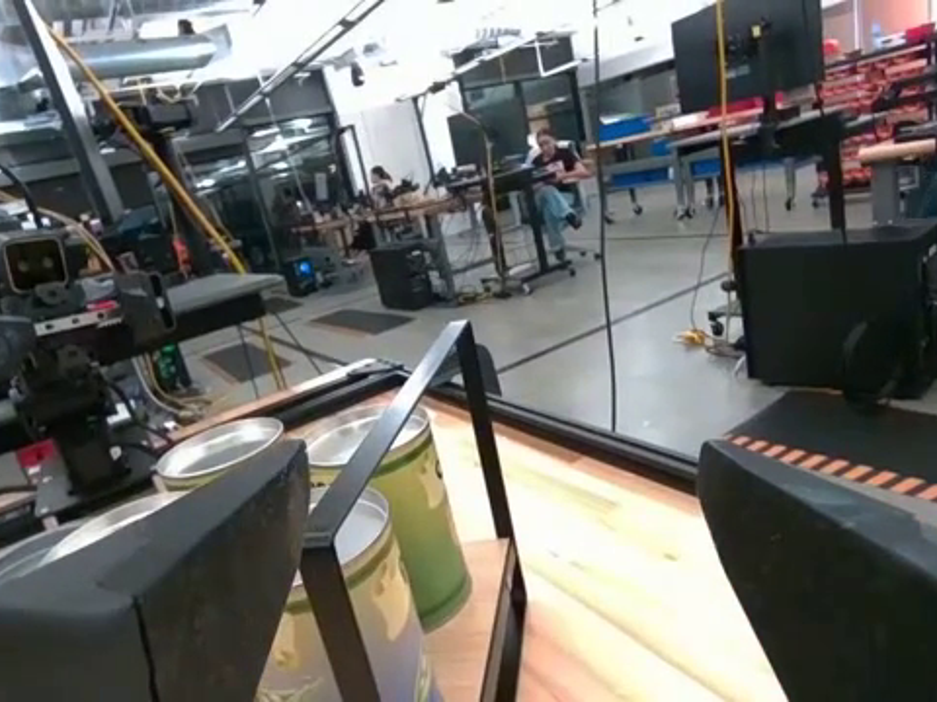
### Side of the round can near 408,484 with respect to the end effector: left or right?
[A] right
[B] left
B

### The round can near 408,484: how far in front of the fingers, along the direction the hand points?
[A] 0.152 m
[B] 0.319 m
A

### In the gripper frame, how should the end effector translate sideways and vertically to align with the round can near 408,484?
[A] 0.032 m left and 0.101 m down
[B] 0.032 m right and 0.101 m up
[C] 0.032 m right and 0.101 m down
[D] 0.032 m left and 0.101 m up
A

